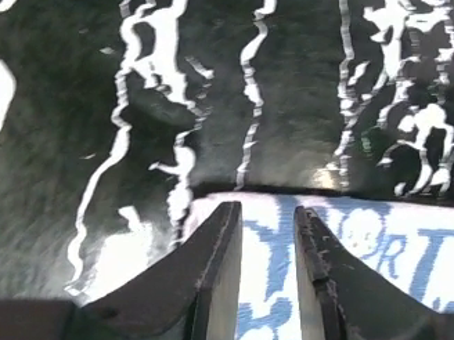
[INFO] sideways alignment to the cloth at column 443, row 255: 3 inches to the right
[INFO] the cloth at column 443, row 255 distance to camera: 10 inches
